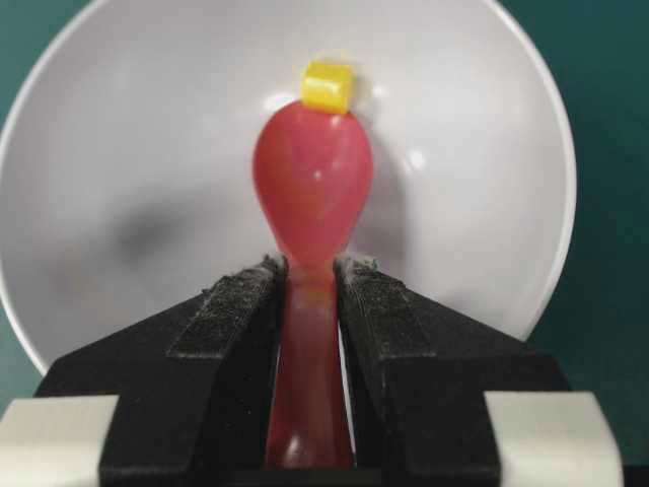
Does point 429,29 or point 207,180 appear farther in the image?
point 207,180

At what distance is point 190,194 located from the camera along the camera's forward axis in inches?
8.92

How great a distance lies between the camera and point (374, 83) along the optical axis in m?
0.219

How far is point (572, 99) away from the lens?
247 millimetres

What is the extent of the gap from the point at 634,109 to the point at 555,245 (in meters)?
0.112

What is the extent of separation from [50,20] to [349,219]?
7.30 inches

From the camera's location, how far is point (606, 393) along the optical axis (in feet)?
0.698

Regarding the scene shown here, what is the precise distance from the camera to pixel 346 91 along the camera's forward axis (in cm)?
20.0

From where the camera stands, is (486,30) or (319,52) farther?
(319,52)

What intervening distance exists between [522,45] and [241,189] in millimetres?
105

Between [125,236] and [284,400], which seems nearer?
[284,400]

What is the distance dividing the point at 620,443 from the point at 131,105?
189 mm

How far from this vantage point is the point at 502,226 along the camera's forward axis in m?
0.187

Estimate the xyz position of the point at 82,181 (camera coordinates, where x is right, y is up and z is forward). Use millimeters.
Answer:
(-73, 22, 201)

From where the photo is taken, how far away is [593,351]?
21.7cm

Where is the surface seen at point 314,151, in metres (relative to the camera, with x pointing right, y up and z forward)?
(-0.002, 0.030, 0.198)

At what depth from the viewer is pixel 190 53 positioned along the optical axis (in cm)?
21.4

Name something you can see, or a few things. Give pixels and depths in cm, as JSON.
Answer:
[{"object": "scoop", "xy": [312, 194], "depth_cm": 19.1}, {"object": "block", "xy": [327, 85], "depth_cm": 20.0}]
